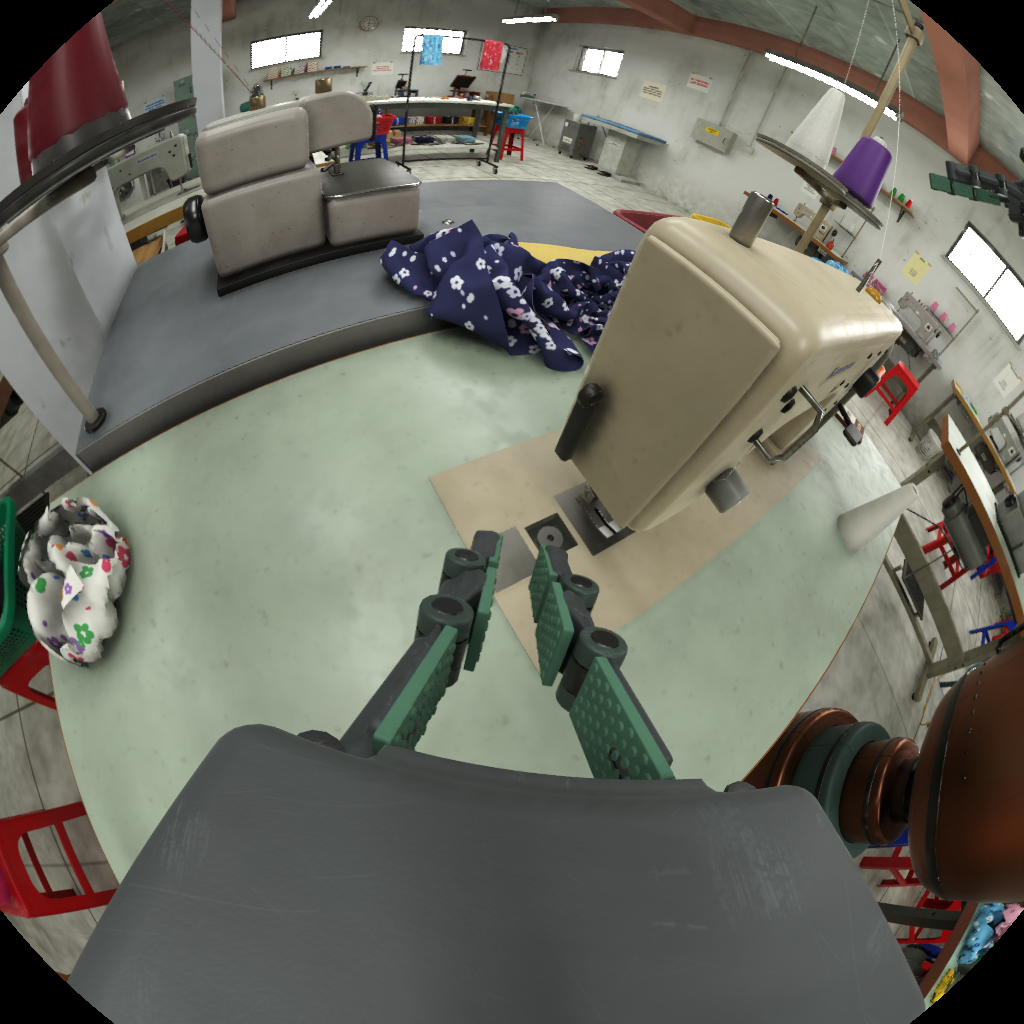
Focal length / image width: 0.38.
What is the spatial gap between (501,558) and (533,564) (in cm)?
2.4

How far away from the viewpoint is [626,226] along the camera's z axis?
0.65 metres

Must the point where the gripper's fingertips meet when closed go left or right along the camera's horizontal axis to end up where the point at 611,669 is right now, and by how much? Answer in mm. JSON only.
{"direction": "right", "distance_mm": 25}

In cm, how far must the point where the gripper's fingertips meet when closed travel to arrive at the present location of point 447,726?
13.4

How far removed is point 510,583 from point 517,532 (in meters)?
0.04

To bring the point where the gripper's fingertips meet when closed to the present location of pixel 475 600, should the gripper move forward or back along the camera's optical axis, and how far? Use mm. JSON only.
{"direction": "back", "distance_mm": 43}

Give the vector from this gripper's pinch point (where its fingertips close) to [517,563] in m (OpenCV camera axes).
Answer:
(0.002, 0.009, 0.120)

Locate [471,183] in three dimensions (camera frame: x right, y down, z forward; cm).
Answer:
(-9.0, -73.0, 65.0)

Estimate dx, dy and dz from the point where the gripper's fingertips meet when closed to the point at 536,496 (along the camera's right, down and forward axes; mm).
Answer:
(18, -42, 152)

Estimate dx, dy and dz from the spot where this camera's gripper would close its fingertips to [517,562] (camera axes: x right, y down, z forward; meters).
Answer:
(0.002, 0.008, 0.121)

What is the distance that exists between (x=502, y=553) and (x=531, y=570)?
25 mm

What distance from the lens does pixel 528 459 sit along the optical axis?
0.34m

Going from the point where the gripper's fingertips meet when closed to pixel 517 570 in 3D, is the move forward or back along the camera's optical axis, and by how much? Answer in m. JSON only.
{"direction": "forward", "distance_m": 0.118}

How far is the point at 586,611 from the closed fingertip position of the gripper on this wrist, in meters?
0.04

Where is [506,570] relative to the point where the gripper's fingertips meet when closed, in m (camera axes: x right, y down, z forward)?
(-0.006, 0.013, 0.116)

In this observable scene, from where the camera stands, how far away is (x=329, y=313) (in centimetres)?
35.7

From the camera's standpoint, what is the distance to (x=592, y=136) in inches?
154.39

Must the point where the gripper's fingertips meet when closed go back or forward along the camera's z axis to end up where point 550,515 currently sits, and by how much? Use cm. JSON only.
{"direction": "forward", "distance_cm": 14.6}

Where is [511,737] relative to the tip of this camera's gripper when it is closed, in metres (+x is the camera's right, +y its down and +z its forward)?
(-0.002, 0.121, 0.063)

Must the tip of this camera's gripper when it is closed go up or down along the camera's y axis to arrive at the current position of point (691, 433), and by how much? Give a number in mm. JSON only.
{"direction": "up", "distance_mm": 63}
